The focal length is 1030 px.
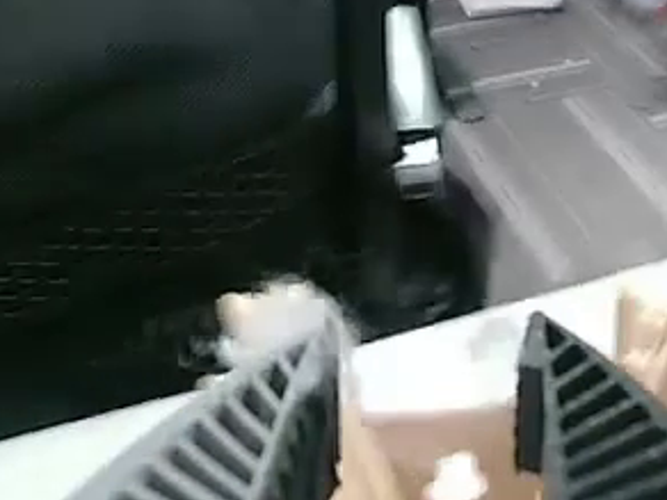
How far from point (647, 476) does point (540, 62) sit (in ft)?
6.306

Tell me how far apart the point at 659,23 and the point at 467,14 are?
394mm

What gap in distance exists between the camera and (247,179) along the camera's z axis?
0.734 meters

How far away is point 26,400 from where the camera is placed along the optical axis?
761 mm

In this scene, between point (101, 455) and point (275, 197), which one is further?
point (275, 197)

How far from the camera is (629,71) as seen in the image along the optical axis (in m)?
1.882

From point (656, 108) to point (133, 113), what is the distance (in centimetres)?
131.1

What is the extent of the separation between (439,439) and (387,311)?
22.12 inches

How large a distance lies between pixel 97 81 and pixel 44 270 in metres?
0.165

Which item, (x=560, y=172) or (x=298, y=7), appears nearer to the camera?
(x=298, y=7)

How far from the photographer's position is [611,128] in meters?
1.742

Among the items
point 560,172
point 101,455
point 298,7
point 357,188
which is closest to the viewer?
point 101,455

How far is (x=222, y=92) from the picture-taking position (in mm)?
679

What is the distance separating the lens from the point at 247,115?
0.699 m

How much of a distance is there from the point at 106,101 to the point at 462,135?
117.5 centimetres

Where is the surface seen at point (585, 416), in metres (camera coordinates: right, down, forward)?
(0.027, 0.018, 0.111)

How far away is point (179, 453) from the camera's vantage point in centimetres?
10.7

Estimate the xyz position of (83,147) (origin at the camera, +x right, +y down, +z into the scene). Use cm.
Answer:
(-16.5, -6.8, 69.0)

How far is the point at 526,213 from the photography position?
5.220 feet

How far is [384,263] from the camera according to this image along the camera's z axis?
773mm

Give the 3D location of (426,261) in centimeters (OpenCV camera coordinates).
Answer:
(7.0, 0.9, 78.5)

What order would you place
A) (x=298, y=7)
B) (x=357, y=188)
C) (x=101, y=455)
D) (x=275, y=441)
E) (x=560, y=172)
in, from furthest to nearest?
1. (x=560, y=172)
2. (x=357, y=188)
3. (x=298, y=7)
4. (x=101, y=455)
5. (x=275, y=441)

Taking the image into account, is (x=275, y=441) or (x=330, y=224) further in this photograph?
(x=330, y=224)
